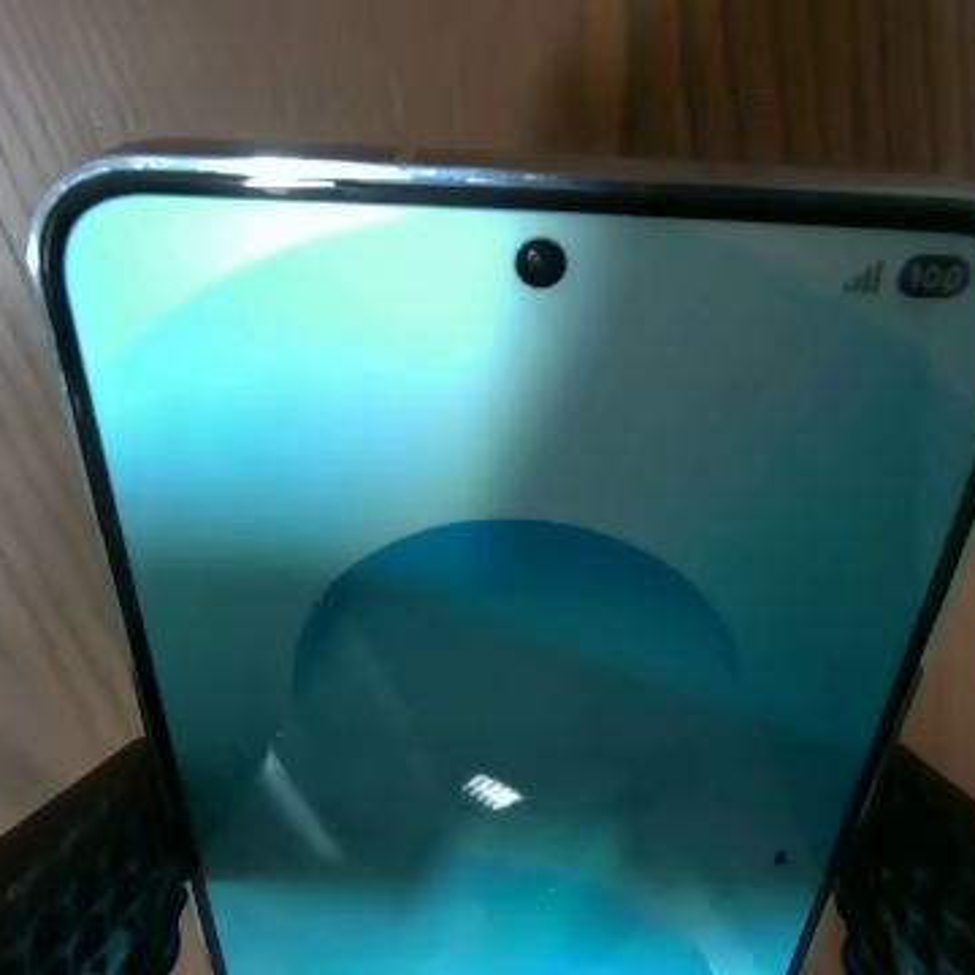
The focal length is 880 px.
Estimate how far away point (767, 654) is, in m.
0.079
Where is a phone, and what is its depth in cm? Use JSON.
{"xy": [543, 431], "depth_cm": 6.8}
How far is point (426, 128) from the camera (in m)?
0.197
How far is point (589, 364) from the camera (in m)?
0.066
